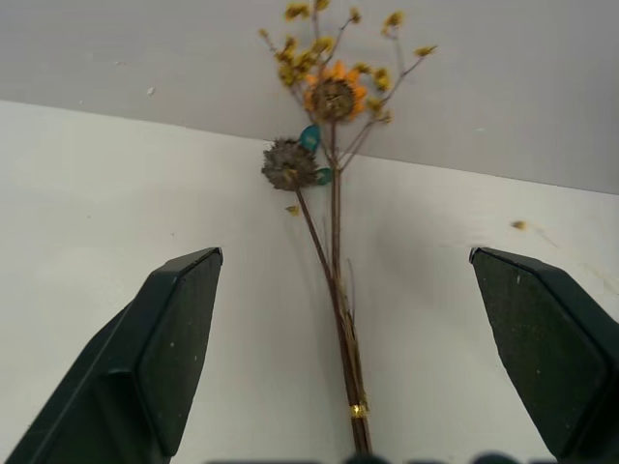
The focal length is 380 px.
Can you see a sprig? yes
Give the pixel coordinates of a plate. not in this picture
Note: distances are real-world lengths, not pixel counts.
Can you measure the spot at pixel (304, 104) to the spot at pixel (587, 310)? ~206 millimetres
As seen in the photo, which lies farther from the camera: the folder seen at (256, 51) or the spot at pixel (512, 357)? not visible
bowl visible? no
